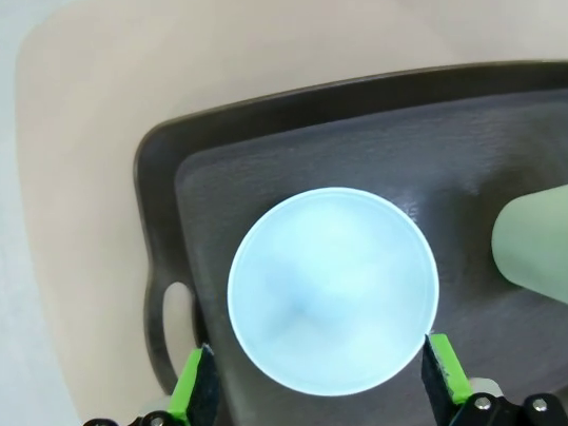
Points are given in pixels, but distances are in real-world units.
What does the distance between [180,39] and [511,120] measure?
0.26 metres

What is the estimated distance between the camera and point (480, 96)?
0.26 meters

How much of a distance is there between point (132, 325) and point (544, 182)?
337 mm

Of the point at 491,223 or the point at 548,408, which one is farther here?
the point at 491,223

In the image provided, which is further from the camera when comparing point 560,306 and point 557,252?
point 560,306

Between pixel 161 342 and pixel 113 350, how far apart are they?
3.7cm

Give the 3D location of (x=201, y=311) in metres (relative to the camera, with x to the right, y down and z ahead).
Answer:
(-0.054, 0.064, 0.240)

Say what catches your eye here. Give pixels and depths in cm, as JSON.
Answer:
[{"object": "bowl", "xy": [333, 291], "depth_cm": 23.0}]

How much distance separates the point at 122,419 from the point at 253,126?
0.745 ft

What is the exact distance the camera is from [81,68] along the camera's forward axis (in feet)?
0.79

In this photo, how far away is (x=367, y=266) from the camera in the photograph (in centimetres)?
23.0

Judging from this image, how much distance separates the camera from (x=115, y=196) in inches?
9.39

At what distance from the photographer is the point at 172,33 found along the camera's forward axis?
0.25 metres

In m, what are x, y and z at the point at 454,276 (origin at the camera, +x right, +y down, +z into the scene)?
(0.125, 0.046, 0.259)

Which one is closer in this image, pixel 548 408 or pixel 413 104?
pixel 548 408

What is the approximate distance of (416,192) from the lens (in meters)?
0.25

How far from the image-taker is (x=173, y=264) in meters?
0.24

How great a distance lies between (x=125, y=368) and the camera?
234 millimetres
